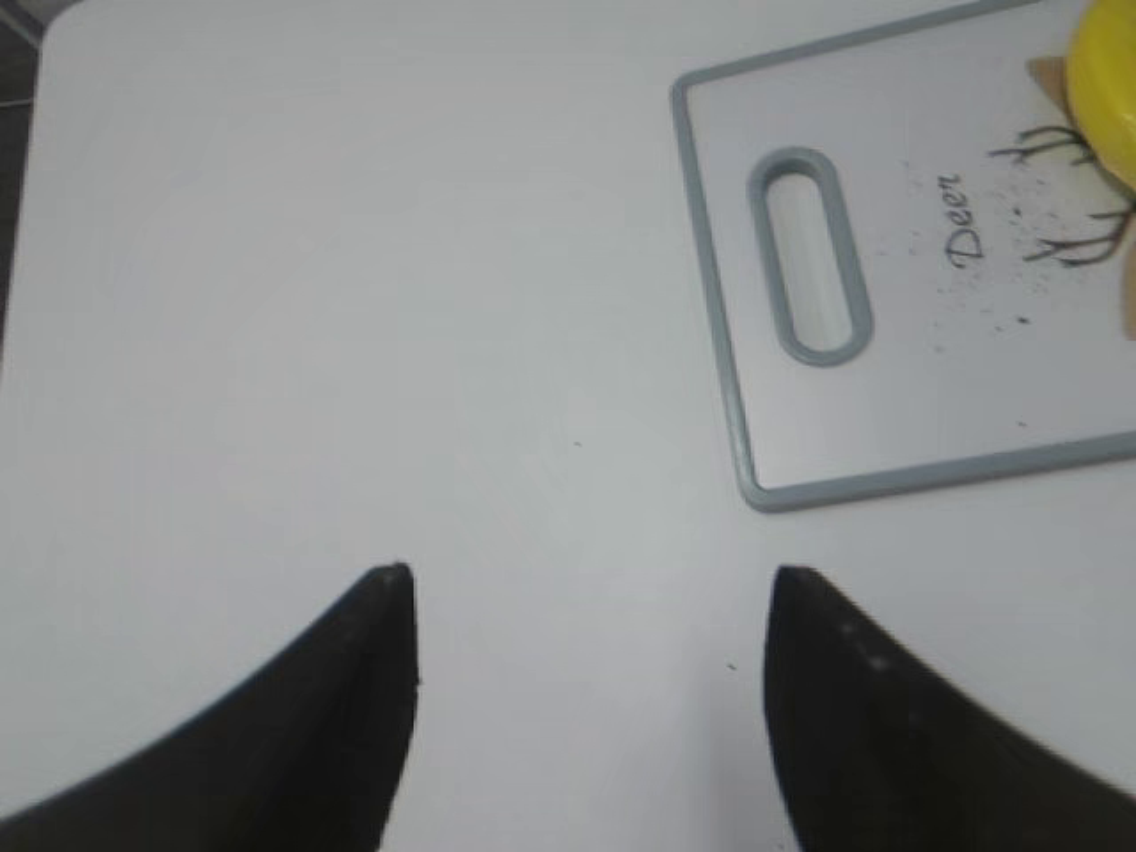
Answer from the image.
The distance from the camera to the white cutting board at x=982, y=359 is 35.7 cm.
